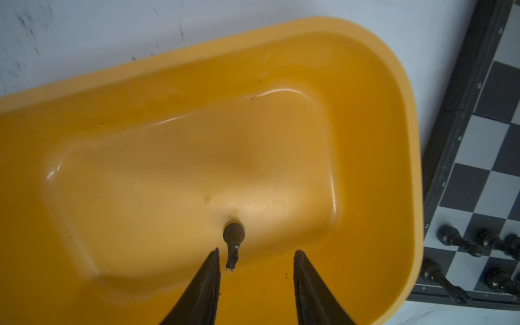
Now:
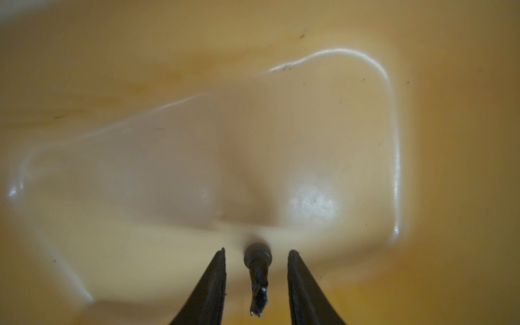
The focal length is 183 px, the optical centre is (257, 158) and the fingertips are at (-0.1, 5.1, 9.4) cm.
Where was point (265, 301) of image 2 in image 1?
[237, 258]
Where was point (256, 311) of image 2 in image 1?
[230, 267]
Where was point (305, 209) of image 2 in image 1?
[269, 196]
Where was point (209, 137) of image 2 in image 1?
[200, 142]
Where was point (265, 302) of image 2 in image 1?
[236, 259]
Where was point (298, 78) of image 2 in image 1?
[262, 105]
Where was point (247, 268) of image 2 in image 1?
[225, 242]
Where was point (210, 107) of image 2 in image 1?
[202, 122]
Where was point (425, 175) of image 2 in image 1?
[346, 171]
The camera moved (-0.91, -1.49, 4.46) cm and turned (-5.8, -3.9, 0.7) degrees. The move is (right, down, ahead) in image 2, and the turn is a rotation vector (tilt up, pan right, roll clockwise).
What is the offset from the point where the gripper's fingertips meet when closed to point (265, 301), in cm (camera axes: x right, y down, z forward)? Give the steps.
Match in image 1: (237, 258)
Lens distortion: small
With the camera's turn undone = (237, 258) rotated by (5.8, 3.9, -0.7) degrees = (251, 235)
Shift in y = 235 - 301 = -66 px
Pixels from centre = 235 - 158 = 77 px
Depth = (focal length × move down - pixels from centre × move ahead) / shift = (183 × (-1.49) - 77 × 4.46) / (-66) = (-272.67 - 343.42) / (-66) = -616.09 / (-66) = 9.3 cm
Right of the camera ≈ 0.4 cm
Down from the camera ≈ 6.8 cm
From the fingertips = (right, down, depth) - fingertips = (0.4, 6.8, 9.3) - (-0.1, 5.1, 9.4) = (0.5, 1.7, -0.1) cm
Would the fingertips close on that exact spot? maybe
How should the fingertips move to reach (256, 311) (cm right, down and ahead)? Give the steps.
Match in image 1: (230, 267)
Lens distortion: small
With the camera's turn undone = (230, 267) rotated by (5.8, 3.9, -0.7) degrees = (245, 243)
Shift in y = 243 - 311 = -68 px
Pixels from centre = 243 - 158 = 85 px
Depth = (focal length × move down - pixels from centre × move ahead) / shift = (183 × (-1.49) - 85 × 4.46) / (-68) = (-272.67 - 379.1) / (-68) = -651.77 / (-68) = 9.6 cm
Right of the camera ≈ -0.1 cm
Down from the camera ≈ 7.5 cm
From the fingertips = (right, down, depth) - fingertips = (-0.1, 7.5, 9.6) - (-0.1, 5.1, 9.4) = (0.0, 2.4, 0.2) cm
Would the fingertips close on that exact spot? no
